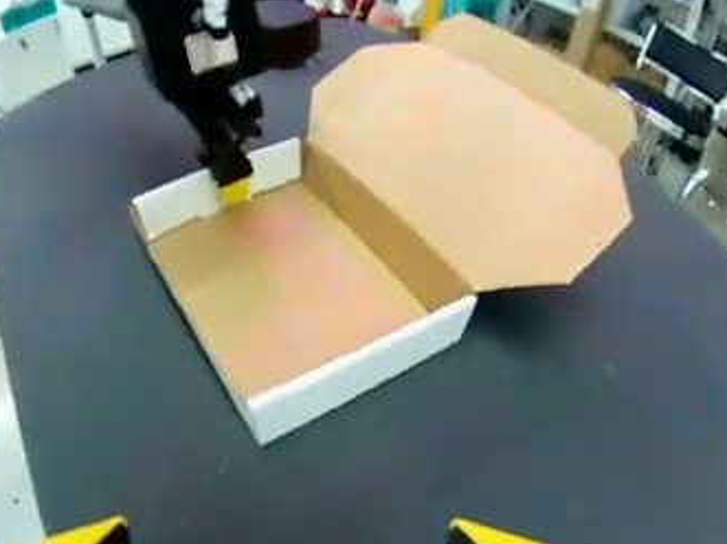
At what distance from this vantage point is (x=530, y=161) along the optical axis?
0.944 ft

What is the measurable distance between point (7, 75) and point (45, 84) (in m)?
0.258

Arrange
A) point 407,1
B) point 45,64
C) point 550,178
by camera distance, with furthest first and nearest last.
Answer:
point 407,1 → point 45,64 → point 550,178

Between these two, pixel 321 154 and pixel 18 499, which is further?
pixel 18 499

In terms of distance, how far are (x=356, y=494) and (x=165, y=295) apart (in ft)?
0.609

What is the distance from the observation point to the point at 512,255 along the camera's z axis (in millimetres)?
262

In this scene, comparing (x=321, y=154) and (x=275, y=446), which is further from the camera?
(x=321, y=154)

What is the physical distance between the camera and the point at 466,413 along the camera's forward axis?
0.254 m

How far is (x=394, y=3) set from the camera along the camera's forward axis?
3.292 m

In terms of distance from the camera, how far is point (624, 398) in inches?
10.79

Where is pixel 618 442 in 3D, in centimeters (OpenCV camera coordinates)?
(16.9, 9.9, 25.0)

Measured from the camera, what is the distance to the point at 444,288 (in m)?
0.285

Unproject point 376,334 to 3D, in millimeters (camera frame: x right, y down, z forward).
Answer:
(8, 39, 285)

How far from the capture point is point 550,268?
248mm

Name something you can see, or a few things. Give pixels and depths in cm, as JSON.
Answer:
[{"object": "box", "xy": [306, 290], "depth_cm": 30.5}]

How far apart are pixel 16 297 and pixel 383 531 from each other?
1.035ft

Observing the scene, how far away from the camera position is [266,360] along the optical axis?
263 millimetres

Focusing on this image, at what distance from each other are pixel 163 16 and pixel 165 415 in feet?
0.740
